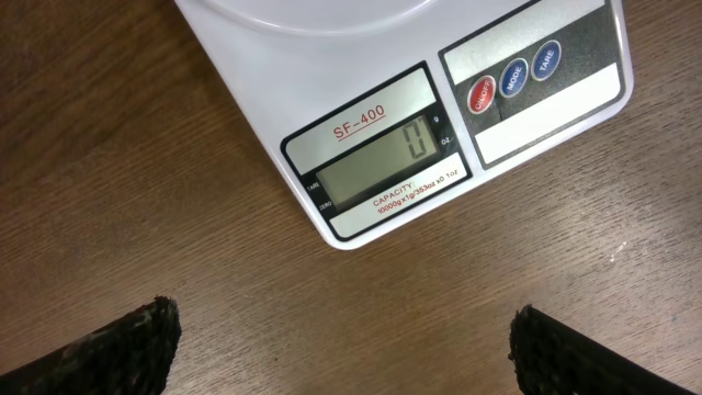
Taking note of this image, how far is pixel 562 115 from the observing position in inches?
6.08

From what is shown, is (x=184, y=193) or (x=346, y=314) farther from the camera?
(x=346, y=314)

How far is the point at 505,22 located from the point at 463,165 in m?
0.059

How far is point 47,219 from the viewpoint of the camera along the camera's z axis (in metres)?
0.176

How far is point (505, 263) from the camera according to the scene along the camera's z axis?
19.1 centimetres

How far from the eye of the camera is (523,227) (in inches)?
7.33

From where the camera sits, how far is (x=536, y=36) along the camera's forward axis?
14.1 cm

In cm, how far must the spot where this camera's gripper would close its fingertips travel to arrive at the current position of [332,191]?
7.3

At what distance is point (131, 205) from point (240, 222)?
0.178 ft

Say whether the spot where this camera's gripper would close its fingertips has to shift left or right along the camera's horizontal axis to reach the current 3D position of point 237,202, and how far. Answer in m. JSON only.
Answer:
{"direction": "left", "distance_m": 0.055}

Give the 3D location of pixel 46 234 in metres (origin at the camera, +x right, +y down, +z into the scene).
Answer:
(-0.154, 0.018, 0.178)

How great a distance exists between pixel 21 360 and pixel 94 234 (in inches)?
3.63

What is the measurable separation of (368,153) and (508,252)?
0.098 metres

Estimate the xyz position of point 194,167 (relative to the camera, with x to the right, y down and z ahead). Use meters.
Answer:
(-0.075, -0.015, 0.171)

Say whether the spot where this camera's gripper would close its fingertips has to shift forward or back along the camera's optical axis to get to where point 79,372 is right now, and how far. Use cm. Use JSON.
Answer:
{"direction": "back", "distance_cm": 3.4}

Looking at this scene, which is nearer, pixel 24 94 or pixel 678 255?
pixel 24 94

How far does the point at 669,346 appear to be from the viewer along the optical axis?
21.0 centimetres

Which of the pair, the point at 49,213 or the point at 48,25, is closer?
the point at 48,25

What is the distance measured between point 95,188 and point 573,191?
0.783 feet

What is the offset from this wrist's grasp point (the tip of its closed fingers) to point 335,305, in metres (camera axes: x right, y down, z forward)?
(-0.008, 0.025, 0.100)

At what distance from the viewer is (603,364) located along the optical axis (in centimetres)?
6.6

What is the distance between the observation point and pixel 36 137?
165 mm

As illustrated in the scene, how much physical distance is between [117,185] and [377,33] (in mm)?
141

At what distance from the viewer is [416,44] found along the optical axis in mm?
139

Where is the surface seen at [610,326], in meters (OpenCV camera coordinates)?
(0.151, 0.075, 0.205)
